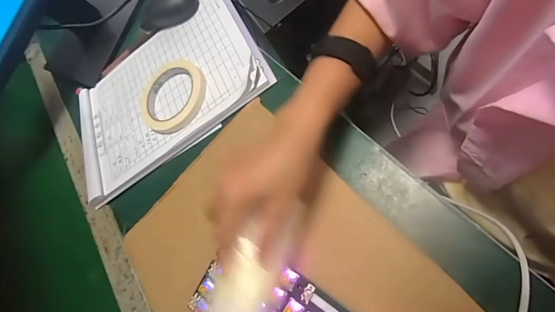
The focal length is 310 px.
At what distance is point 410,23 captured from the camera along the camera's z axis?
0.856 feet

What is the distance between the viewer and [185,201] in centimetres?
36.8

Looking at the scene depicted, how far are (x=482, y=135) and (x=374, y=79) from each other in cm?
11.0

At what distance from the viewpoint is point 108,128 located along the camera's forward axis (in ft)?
1.514

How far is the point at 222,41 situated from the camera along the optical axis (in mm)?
415

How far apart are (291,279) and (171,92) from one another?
29.7 cm

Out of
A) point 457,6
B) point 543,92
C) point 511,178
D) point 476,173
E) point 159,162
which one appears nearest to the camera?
point 543,92

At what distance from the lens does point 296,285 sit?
0.278 meters

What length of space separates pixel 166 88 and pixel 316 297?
0.333 meters

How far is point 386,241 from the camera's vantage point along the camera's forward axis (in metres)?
0.285

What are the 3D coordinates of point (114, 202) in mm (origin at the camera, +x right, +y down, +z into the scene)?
(-228, 64, 427)

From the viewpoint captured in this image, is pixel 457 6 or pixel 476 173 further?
pixel 476 173

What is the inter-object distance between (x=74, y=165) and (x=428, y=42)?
0.516 metres

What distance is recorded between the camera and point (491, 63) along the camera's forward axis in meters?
0.215

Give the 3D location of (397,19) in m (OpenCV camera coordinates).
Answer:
(0.100, -0.115, 0.260)

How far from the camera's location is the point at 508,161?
24.6cm

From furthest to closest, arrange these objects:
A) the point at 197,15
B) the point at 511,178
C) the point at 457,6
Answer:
the point at 197,15, the point at 511,178, the point at 457,6

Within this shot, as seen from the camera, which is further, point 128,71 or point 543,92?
point 128,71

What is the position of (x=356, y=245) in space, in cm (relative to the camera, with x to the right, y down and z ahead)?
(7.2, 8.2, 28.9)

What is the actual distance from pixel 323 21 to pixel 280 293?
445 mm

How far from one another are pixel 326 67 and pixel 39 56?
0.683m

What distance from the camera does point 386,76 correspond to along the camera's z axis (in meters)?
0.313

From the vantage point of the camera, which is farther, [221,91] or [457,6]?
[221,91]
